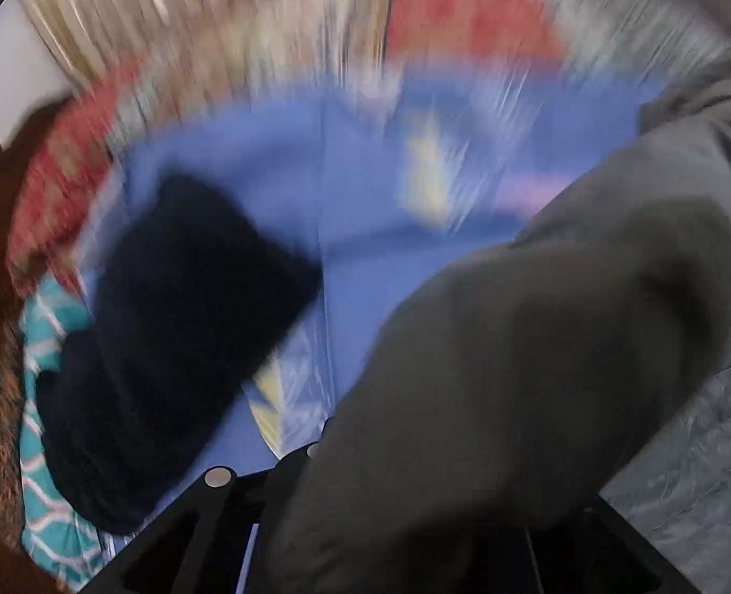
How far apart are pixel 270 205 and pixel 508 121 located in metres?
0.29

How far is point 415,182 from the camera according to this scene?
326 millimetres

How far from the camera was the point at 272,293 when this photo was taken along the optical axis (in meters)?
0.30

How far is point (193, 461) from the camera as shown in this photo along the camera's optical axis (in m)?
0.28

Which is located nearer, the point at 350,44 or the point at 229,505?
the point at 229,505

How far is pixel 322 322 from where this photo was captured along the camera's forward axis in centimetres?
31.3

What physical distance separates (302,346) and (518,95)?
14.52 inches

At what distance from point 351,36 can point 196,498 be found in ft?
1.49

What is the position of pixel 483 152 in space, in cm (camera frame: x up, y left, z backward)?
(16.1, -12.7, -32.0)

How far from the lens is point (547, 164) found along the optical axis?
0.998ft

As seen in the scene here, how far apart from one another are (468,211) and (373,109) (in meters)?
0.16

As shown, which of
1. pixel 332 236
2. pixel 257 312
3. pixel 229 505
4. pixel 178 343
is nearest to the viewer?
pixel 229 505

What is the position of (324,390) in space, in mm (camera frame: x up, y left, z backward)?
(-82, 37, -278)

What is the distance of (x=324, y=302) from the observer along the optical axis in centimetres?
32.2

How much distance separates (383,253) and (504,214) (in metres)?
0.13

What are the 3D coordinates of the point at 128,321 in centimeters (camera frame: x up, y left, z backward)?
(-2.2, 22.8, -25.4)

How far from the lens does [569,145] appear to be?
0.30 meters

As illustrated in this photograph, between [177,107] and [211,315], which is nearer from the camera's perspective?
[211,315]

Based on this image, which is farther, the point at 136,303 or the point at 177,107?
the point at 177,107

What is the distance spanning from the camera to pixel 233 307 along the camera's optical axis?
277 millimetres

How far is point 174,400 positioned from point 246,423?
0.07 meters

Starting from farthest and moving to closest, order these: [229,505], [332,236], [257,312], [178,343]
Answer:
[332,236], [257,312], [178,343], [229,505]

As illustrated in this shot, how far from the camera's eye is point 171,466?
0.906 ft
